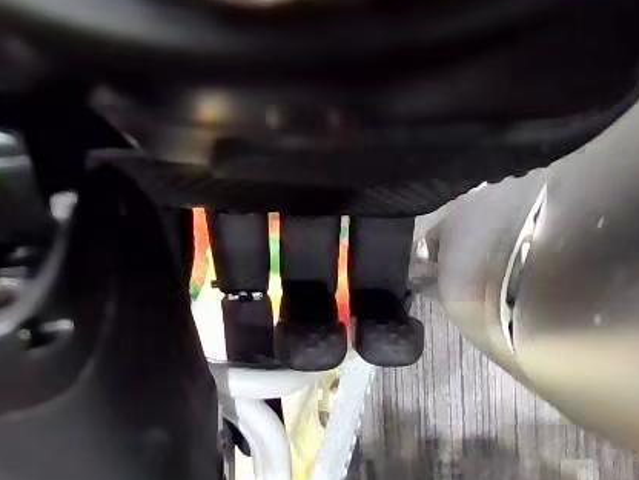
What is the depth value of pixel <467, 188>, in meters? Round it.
0.07

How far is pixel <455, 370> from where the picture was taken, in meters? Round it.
0.61

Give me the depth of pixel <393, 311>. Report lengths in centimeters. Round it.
13

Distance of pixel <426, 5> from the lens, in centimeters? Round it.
5

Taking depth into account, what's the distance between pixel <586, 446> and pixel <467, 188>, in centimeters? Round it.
65

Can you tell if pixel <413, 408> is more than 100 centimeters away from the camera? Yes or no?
no

